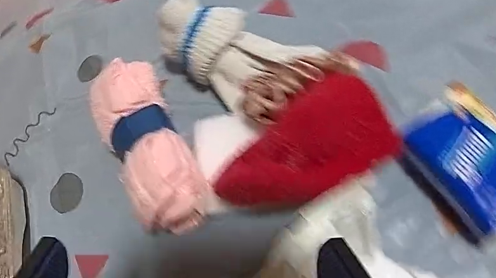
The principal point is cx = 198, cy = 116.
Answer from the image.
Prompt: What would the coordinates of the blue tissue pack be in the camera's reference frame (x right, y down, z forward), in m?
Response: (0.137, 0.016, 0.153)

Prompt: The camera defines the axes x right, y down, z forward. What's the position of the red fuzzy sock relative to it in m?
Response: (0.055, 0.006, 0.167)

